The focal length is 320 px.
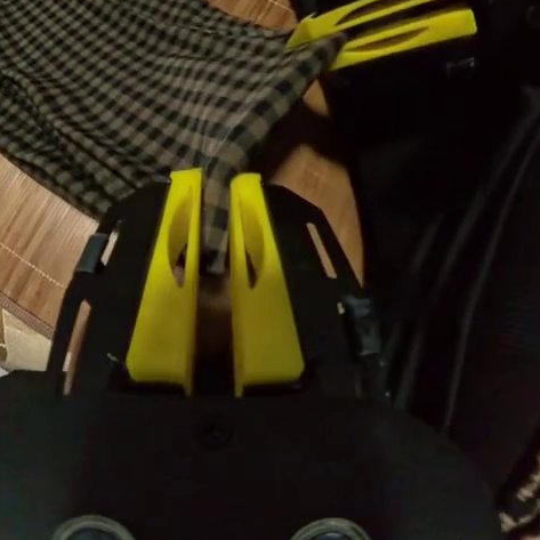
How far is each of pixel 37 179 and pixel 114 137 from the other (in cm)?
9.0

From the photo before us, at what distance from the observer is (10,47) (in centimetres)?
22.2

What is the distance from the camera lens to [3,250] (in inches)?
9.62

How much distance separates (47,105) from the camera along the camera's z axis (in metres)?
0.240

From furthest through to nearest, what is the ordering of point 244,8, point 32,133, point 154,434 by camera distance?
point 244,8, point 32,133, point 154,434

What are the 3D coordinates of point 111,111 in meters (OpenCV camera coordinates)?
(-0.157, -0.152, 0.264)

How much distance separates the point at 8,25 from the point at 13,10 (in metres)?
0.027

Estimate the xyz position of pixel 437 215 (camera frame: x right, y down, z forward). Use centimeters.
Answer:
(14.6, -3.9, 26.1)

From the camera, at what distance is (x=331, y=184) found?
0.355 meters

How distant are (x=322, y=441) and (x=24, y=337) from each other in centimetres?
31.6

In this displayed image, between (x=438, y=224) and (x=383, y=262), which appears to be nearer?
(x=438, y=224)

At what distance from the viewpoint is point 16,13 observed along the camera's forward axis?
219 millimetres

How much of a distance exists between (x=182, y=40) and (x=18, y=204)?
249 mm

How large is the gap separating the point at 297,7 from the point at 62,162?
362 mm

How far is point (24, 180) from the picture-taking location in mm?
249

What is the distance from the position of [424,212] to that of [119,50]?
35.7 centimetres

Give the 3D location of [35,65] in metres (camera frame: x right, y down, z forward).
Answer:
(-0.253, -0.209, 0.236)

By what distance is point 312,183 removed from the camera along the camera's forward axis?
0.347 m

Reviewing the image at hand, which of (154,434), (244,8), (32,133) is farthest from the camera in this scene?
(244,8)

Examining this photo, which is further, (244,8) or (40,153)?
(244,8)

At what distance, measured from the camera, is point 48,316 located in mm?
258

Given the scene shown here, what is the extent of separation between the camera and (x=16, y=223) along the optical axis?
24.8 centimetres

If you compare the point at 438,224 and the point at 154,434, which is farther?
the point at 438,224
